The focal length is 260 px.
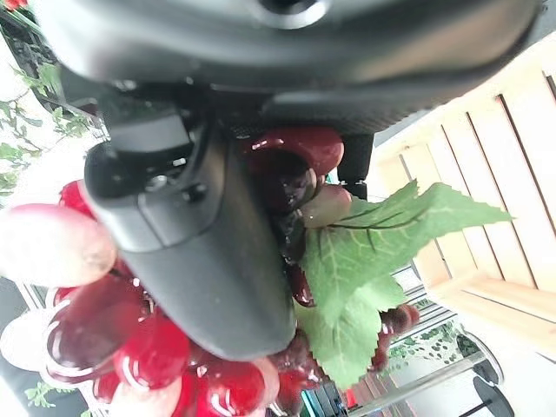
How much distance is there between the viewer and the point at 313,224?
11.1 centimetres

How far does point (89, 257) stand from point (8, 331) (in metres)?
0.064

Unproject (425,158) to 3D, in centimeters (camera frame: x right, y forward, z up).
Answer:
(31.8, 56.5, 12.8)

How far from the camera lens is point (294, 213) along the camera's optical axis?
9.4 centimetres

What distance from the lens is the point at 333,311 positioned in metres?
0.106

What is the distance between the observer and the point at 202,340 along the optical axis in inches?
3.22

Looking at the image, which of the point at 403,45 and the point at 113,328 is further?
the point at 113,328

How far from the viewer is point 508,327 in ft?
1.290

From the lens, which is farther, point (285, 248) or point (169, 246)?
point (285, 248)

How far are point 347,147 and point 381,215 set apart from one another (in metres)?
0.048

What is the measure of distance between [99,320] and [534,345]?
1.630 ft

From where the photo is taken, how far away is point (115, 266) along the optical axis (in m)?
0.086

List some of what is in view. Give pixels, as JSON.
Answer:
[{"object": "green leaf", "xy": [365, 270]}, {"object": "grapes", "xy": [148, 348]}]

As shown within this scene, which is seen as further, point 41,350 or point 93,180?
point 41,350

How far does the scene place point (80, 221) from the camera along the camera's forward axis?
8.1cm

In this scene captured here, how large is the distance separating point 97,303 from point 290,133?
0.271 feet

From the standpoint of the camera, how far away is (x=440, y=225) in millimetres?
103

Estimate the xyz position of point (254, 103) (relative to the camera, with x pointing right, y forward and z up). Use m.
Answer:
(-0.006, 0.064, 0.028)
